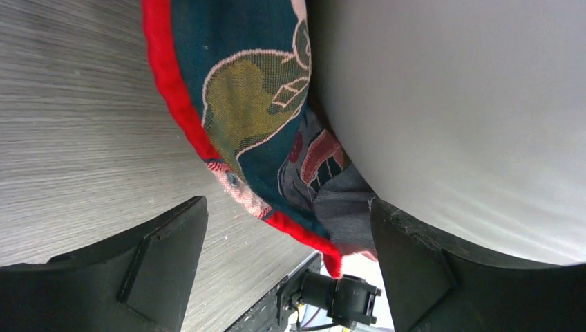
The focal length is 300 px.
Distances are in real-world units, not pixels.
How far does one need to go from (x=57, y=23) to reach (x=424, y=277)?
241 millimetres

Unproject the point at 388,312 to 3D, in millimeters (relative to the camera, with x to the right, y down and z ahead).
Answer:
(169, 256, 526)

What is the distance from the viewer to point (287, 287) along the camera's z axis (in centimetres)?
54.0

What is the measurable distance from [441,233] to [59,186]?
22.3 centimetres

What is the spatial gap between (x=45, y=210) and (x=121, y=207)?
52 mm

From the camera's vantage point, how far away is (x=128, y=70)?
0.744 feet

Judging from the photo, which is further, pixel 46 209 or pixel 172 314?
pixel 46 209

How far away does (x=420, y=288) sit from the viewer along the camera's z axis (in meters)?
0.090

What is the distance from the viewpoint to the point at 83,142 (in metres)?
0.204

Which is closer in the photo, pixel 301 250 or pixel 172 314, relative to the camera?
pixel 172 314

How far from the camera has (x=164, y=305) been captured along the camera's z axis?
0.323 feet

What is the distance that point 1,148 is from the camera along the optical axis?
16.5 cm

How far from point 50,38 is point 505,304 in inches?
9.79

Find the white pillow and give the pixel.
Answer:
[470, 111]

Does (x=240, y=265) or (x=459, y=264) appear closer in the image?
(x=459, y=264)

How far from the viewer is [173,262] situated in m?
0.105

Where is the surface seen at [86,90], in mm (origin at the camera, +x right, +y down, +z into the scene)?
(-141, -53, 202)

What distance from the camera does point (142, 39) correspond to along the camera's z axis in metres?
0.235
